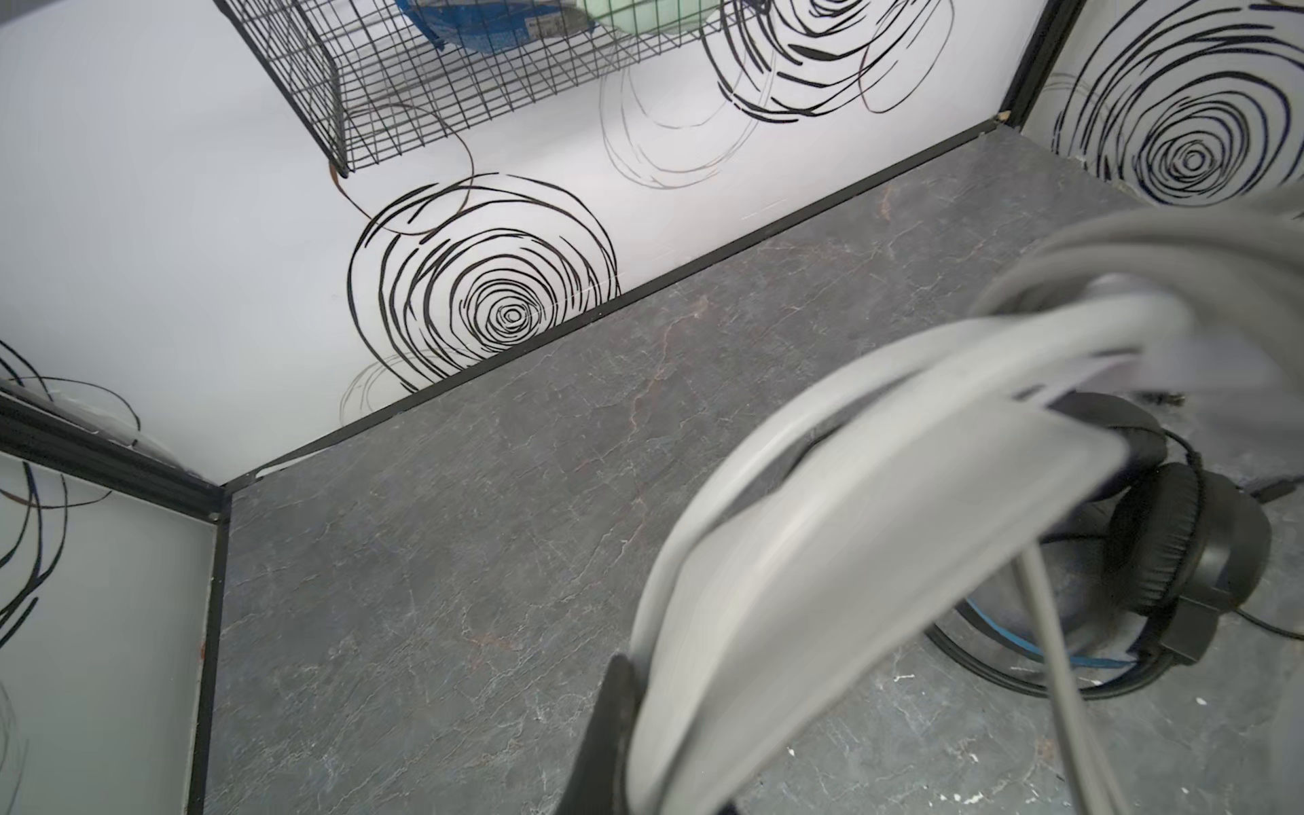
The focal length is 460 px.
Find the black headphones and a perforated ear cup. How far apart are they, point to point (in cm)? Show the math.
Black headphones: at (1184, 584), depth ≈ 28.7 cm
Perforated ear cup: at (1156, 513), depth ≈ 30.4 cm
Gap in the image plane ≈ 3.8 cm
Depth gap = 30.4 - 28.7 = 1.7 cm
Distance = √(gap in the image plane² + depth gap²) = √(3.8² + 1.7²) = 4.2 cm
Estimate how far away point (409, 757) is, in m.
0.38
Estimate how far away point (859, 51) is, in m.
0.52
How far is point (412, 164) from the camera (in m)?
0.43
